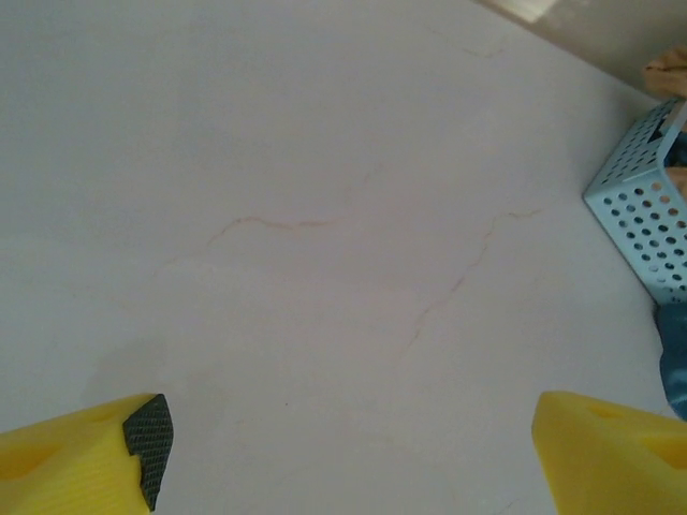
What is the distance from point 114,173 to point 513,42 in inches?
16.55

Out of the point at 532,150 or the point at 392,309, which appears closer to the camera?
the point at 392,309

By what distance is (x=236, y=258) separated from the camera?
0.279 m

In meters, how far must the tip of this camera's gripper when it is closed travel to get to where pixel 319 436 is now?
0.202

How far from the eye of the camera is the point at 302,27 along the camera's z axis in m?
0.339

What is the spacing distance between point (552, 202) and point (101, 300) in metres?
0.406

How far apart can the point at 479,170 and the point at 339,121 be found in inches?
5.64

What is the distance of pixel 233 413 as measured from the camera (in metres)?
0.257

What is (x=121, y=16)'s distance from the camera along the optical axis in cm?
27.9

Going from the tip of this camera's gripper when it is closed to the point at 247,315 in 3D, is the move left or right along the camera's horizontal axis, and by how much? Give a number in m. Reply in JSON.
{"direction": "left", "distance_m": 0.064}

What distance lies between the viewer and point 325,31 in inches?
13.72

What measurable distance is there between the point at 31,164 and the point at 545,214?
1.381 ft

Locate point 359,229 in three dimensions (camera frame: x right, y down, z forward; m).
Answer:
(0.011, -0.021, 0.323)

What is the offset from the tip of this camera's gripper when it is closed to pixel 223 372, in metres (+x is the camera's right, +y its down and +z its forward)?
(-0.076, 0.037, 0.166)

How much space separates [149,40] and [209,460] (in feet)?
0.901

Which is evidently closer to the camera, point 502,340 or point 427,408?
point 427,408

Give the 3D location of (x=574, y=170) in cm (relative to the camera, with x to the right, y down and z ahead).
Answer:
(25.0, -9.4, 45.4)

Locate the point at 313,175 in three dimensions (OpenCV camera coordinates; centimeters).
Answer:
(-2.2, -6.1, 31.6)

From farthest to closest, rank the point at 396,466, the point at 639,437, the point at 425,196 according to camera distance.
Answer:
the point at 425,196 → the point at 396,466 → the point at 639,437

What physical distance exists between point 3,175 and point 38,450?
8.85 inches

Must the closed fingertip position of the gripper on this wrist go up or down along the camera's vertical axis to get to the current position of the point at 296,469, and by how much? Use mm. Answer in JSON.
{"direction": "down", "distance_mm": 100}

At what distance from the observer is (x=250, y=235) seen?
28.6 centimetres

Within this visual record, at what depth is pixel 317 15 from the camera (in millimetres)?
348

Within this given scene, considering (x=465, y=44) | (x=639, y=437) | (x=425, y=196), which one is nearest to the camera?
(x=639, y=437)

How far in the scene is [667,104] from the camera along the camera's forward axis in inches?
18.73

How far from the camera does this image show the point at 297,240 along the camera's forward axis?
0.299 meters
